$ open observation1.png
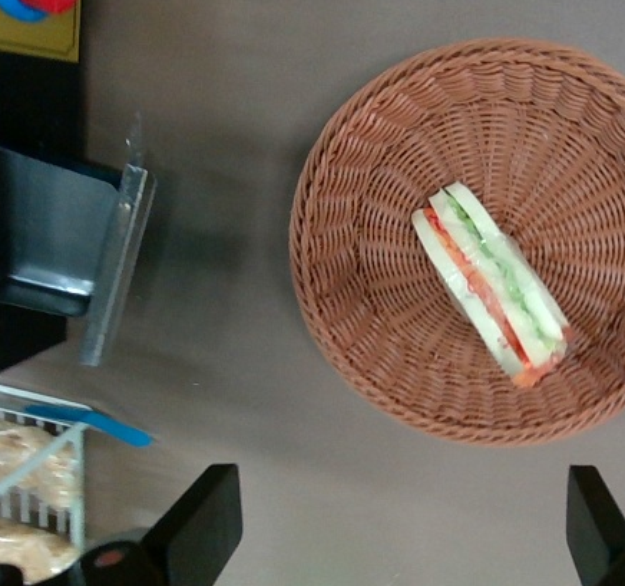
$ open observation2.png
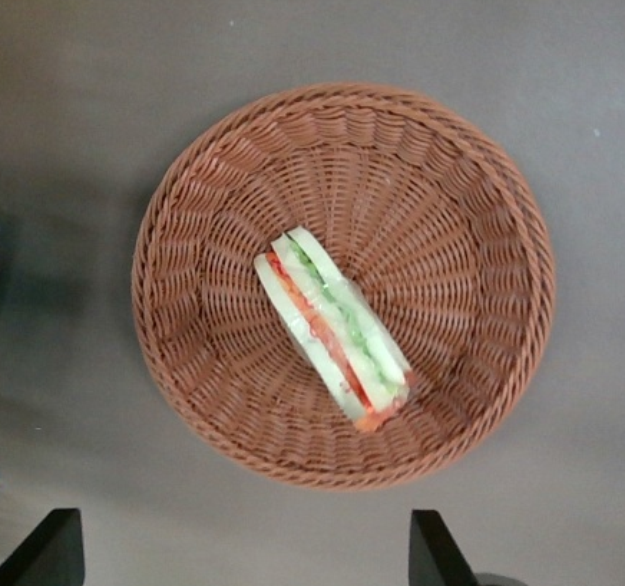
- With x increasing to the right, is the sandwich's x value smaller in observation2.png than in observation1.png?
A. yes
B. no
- A.
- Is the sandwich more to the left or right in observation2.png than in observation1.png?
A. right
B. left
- B.
